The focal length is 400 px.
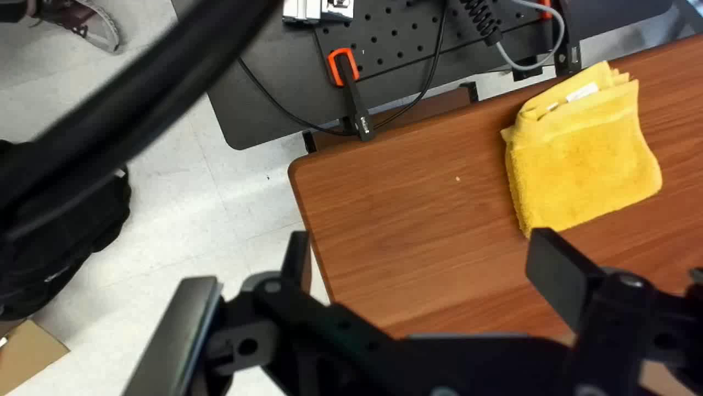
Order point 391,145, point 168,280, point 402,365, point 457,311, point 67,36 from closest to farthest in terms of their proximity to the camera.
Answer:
point 402,365, point 391,145, point 457,311, point 67,36, point 168,280

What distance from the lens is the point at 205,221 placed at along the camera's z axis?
125.4 centimetres

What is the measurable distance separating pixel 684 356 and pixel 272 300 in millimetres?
115

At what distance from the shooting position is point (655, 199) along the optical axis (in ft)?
1.80

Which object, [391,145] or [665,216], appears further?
[665,216]

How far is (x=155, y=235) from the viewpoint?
48.82 inches

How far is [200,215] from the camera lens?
4.094ft

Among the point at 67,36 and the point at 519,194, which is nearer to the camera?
the point at 519,194

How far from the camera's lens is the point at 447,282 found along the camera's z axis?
53.0cm

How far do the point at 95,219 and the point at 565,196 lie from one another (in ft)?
3.32

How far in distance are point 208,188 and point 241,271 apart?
0.29 m

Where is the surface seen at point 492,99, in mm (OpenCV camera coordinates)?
(168, -121, 488)

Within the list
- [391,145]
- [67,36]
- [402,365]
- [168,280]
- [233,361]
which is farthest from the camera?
[168,280]

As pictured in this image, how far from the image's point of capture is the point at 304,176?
461 mm

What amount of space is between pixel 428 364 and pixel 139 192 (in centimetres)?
130.2

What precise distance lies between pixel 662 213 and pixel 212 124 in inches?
42.55

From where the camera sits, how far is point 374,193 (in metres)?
0.48

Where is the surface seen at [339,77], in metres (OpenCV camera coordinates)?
(-0.017, -0.143, 0.472)

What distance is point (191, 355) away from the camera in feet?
0.28

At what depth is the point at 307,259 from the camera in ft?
0.44

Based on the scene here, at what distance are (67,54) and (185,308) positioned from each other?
4.191 ft

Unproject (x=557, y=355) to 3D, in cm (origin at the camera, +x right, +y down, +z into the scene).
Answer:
(4.5, 3.4, 8.9)

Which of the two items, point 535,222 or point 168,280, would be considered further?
point 168,280
